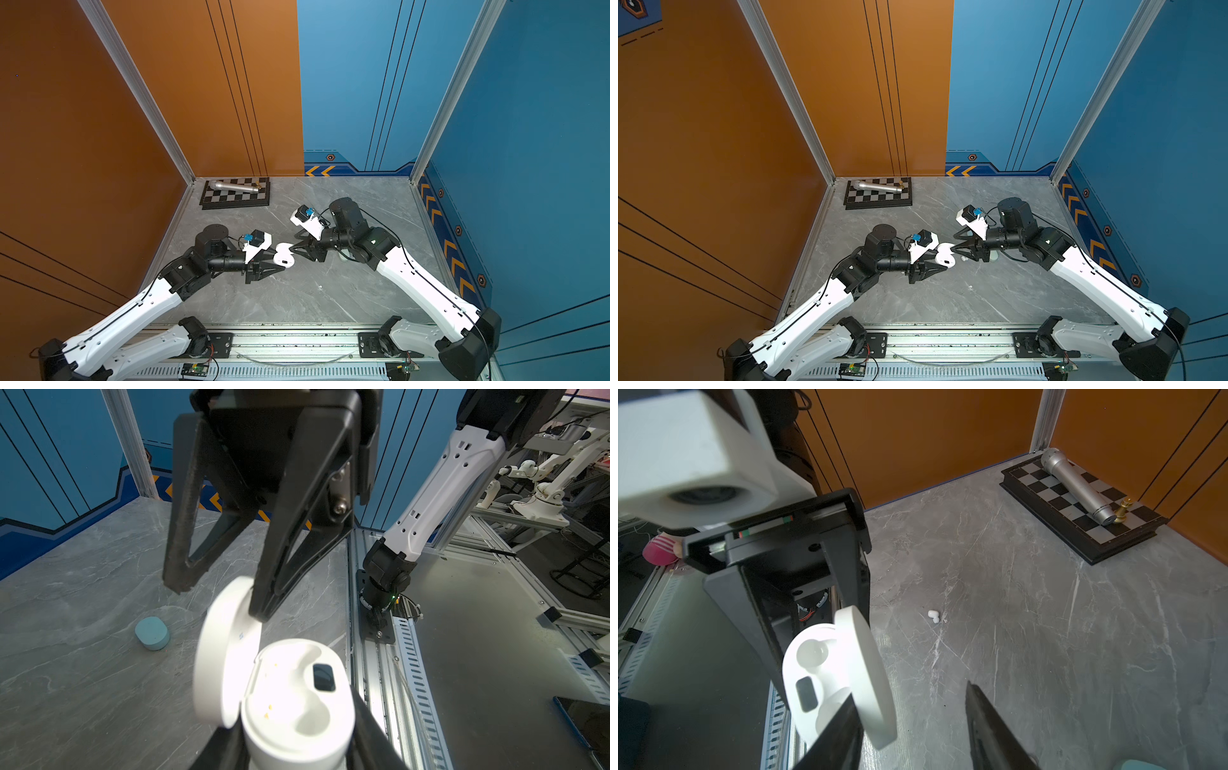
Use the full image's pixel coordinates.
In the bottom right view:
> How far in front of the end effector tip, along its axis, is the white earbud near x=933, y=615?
approximately 27.5 cm
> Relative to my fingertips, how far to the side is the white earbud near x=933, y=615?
3.2 cm right
